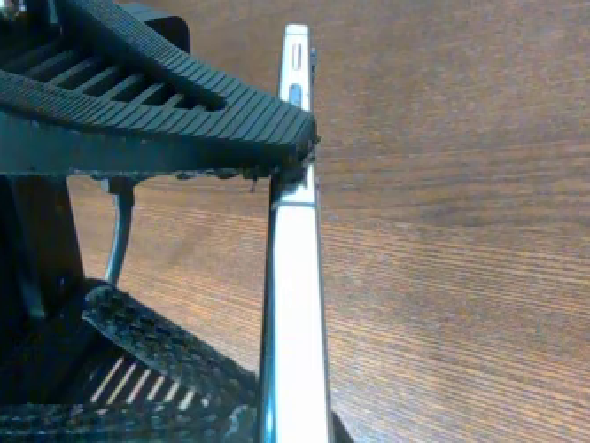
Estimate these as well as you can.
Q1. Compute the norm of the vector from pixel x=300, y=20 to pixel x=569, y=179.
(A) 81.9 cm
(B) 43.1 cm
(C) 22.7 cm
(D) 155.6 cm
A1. C

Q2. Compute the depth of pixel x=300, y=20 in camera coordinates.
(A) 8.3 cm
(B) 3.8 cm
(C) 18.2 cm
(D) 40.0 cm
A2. D

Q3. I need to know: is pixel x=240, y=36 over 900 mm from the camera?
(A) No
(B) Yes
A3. A

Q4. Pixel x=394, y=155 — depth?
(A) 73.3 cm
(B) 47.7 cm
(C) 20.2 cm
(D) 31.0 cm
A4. D

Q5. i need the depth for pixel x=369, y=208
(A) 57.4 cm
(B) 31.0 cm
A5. B

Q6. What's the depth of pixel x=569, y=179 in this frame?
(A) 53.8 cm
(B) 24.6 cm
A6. B

